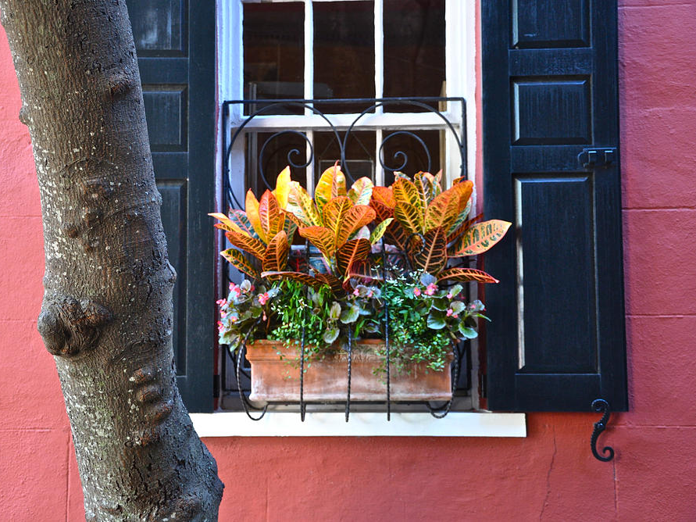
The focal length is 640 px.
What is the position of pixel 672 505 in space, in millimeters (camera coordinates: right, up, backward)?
(1140, -859, -2262)

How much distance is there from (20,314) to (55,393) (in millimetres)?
327

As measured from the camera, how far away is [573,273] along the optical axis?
2.28 m

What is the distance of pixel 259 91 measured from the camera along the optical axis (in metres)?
2.71

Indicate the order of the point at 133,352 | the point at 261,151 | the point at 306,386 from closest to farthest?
the point at 133,352, the point at 306,386, the point at 261,151

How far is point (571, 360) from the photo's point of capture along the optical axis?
2.25m

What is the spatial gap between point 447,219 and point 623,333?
74 centimetres

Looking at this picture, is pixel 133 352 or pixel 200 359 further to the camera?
pixel 200 359

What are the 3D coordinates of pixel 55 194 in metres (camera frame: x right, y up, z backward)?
(-0.60, 0.14, -1.32)

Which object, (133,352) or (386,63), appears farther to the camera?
(386,63)

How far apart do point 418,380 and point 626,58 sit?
56.4 inches

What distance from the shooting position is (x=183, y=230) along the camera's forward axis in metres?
2.38

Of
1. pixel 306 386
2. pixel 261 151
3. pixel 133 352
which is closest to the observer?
pixel 133 352

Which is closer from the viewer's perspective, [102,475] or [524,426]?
[102,475]

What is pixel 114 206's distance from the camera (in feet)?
4.37

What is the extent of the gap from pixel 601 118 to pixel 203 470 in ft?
5.90

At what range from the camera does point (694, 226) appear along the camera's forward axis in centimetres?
235

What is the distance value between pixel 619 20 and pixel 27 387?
261cm

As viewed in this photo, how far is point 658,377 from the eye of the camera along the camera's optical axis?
2.31 metres

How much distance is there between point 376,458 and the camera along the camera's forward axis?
7.66 feet

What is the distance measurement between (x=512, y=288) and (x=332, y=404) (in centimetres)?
79

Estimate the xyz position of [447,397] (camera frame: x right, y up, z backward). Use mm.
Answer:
(336, -462, -2182)

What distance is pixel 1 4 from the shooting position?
1.29 m
